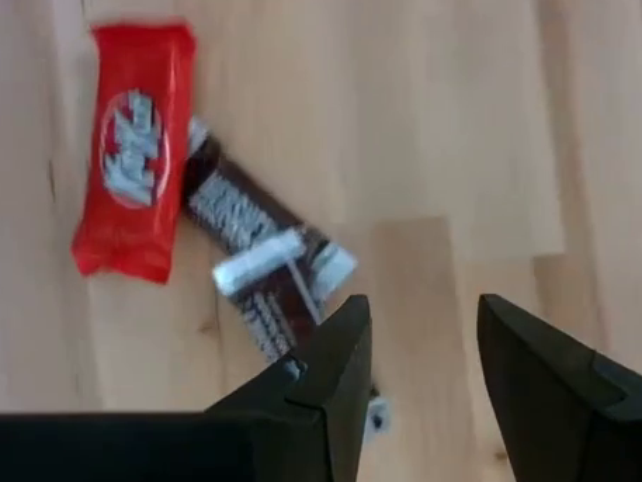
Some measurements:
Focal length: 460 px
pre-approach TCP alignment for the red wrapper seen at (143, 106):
93 millimeters left; 45 millimeters up
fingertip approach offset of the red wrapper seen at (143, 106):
62 millimeters
